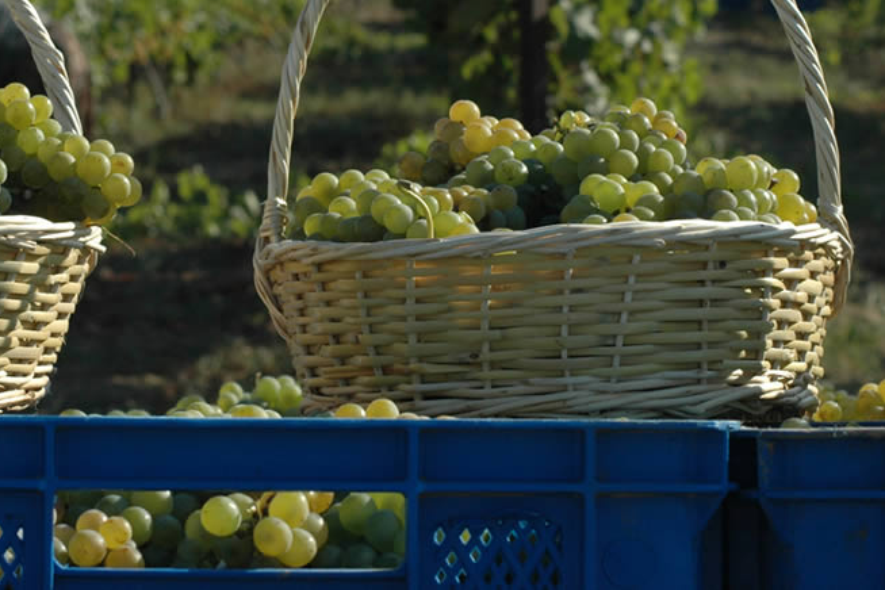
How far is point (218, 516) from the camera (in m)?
2.793
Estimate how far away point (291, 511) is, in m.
2.790
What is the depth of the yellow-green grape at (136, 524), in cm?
281.3
